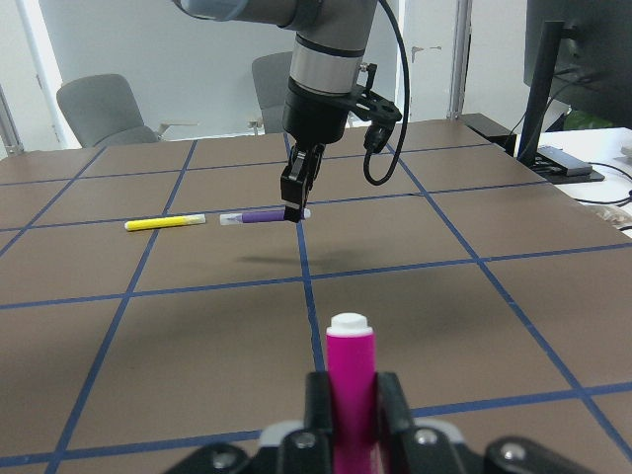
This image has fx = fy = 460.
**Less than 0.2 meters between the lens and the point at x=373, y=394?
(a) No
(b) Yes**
b

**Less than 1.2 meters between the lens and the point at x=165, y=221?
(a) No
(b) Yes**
b

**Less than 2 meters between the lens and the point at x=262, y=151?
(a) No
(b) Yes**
b

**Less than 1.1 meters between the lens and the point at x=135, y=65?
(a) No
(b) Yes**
a

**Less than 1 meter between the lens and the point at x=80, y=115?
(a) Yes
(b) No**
b

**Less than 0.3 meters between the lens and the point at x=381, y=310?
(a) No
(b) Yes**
a

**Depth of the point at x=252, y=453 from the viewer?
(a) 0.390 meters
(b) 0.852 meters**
a

